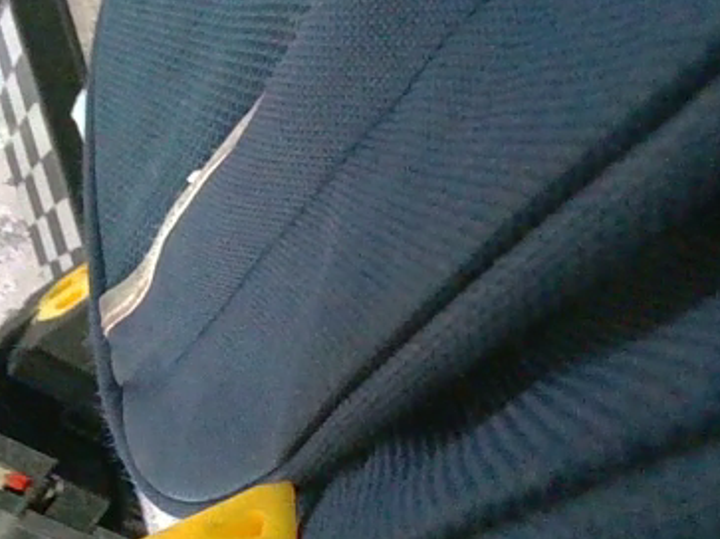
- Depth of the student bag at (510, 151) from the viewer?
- The depth is 8.2 cm.
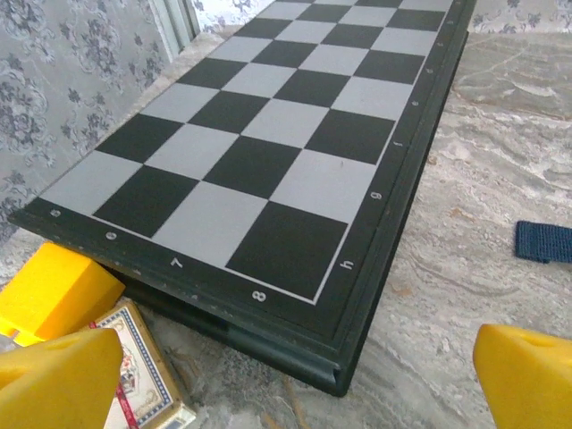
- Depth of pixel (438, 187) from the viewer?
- The depth is 21.6 cm.
